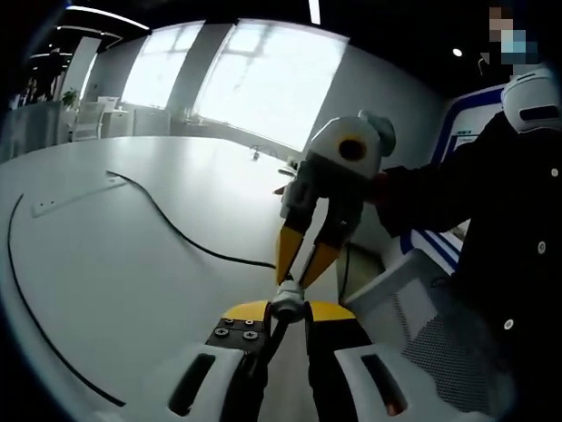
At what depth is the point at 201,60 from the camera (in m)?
2.33

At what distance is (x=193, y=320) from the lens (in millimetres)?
187

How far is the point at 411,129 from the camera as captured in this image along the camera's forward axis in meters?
1.86

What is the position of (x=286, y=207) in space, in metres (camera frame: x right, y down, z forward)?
(0.005, -0.004, 0.187)

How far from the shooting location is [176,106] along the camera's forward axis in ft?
8.74

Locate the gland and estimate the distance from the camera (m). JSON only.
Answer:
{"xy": [286, 302], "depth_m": 0.107}

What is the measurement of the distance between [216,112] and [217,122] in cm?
21.5

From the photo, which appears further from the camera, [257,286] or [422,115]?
[422,115]

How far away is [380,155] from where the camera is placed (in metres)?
0.17

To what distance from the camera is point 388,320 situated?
0.787ft

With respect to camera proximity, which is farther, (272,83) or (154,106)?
(154,106)

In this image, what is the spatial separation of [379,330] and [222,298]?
0.25m

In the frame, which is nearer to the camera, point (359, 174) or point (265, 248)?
point (359, 174)

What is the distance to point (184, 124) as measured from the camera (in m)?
2.30

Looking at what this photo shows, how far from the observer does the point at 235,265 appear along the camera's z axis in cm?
31.4

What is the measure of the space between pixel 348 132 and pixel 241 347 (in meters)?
0.18

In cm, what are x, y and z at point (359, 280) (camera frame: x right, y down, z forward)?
(85.7, 76.9, 189.3)

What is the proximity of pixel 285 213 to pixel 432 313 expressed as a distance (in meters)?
0.27
